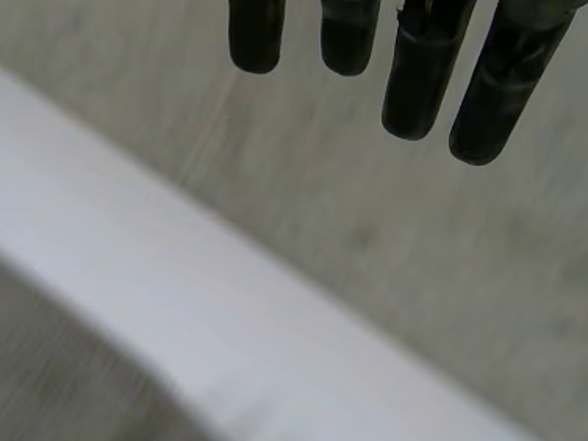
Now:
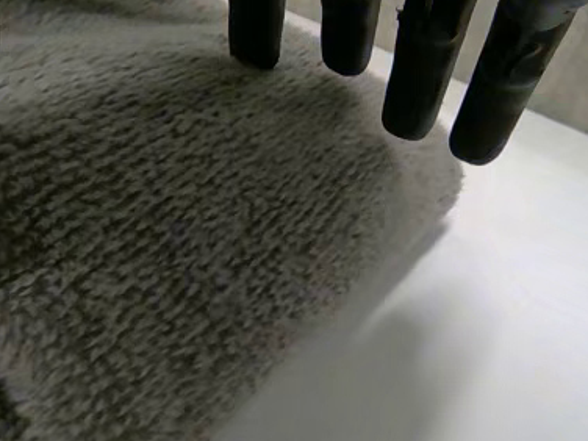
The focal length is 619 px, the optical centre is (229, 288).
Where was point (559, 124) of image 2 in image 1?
[197, 210]
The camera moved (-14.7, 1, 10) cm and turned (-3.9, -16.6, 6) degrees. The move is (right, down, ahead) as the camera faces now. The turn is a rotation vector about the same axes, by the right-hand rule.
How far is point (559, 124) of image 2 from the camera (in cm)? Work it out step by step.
Match in image 1: (197, 210)
Lens distortion: small
With the camera's turn undone = (197, 210) rotated by (3.9, 16.6, -6) degrees = (369, 158)
Disparity in x = 369 - 559 = -190 px
Pixels from centre = 369 - 229 = 140 px
Depth = (focal length * move right - pixels from centre * move ahead) / disparity = (619 * (-14.7) - 140 * 10) / (-190) = (-9099.3 - 1400) / (-190) = -10499.3 / (-190) = 55.3 cm
